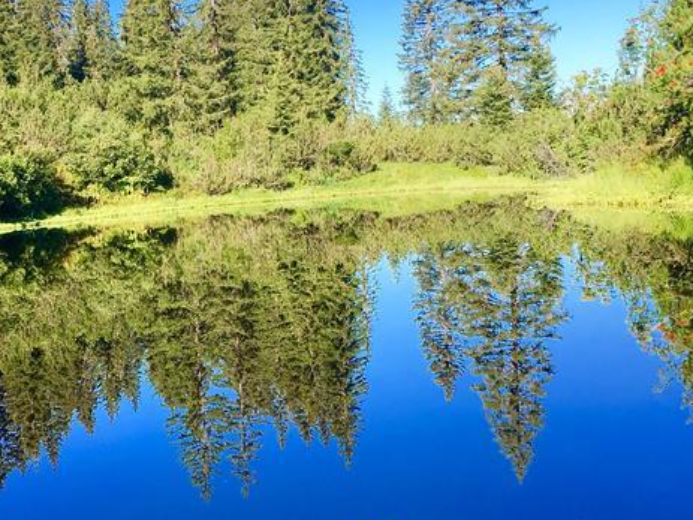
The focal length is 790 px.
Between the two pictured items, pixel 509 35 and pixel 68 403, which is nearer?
pixel 68 403

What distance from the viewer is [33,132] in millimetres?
53281

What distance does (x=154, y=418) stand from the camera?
421 inches

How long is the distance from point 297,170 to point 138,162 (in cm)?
1331

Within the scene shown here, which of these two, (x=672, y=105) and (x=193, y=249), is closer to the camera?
(x=193, y=249)

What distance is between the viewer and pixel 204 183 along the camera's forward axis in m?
61.0

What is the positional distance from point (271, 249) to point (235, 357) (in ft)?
49.9

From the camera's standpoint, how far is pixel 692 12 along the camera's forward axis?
113ft

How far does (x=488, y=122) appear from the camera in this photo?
74.2 m

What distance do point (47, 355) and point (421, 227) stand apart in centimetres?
2263

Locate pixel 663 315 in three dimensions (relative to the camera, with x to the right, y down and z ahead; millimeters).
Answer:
(5425, 1038, 15287)

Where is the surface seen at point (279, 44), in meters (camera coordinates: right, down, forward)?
(-7.06, -21.02, 79.58)

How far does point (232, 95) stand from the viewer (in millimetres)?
78298

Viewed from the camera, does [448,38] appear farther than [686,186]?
Yes

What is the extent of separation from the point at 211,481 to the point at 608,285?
497 inches

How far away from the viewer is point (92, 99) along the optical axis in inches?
2869

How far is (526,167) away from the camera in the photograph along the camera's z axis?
2415 inches

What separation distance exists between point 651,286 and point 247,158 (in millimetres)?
46481

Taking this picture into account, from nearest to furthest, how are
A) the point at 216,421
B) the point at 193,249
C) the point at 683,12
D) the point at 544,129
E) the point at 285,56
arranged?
1. the point at 216,421
2. the point at 193,249
3. the point at 683,12
4. the point at 544,129
5. the point at 285,56

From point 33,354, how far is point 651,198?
31.6 meters

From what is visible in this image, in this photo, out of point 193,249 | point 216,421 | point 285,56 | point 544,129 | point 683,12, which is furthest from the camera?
point 285,56

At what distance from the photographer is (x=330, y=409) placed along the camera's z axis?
10684mm

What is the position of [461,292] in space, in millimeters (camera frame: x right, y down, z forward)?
(2454, 786, 18641)
